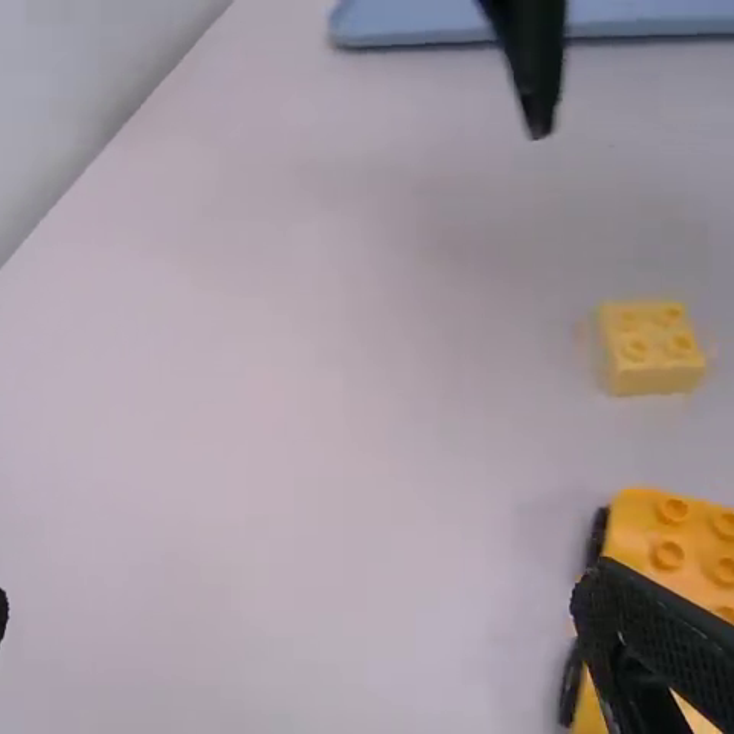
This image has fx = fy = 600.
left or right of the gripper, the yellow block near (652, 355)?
Right.

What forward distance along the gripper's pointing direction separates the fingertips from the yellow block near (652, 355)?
0.151 m.

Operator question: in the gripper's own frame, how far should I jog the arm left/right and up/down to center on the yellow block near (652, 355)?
Right 0.151 m, down 0.028 m.

